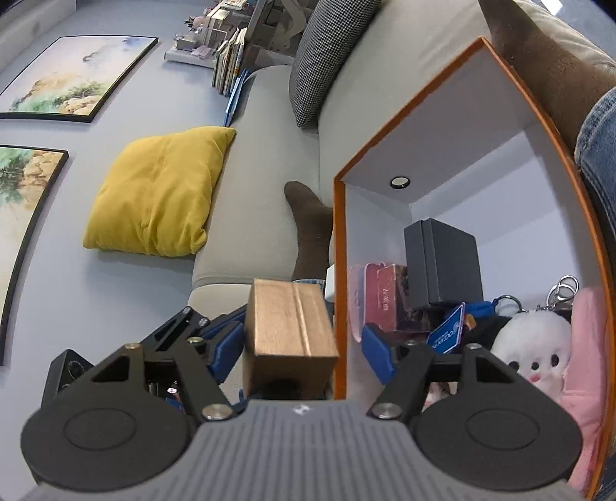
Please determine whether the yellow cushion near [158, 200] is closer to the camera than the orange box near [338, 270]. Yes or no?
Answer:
No
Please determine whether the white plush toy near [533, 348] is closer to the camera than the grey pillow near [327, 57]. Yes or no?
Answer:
Yes
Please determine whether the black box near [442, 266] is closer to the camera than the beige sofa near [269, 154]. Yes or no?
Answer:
Yes
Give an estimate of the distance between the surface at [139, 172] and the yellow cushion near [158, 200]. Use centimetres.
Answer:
13.1
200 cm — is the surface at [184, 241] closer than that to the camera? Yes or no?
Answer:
Yes
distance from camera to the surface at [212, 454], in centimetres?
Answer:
4.2
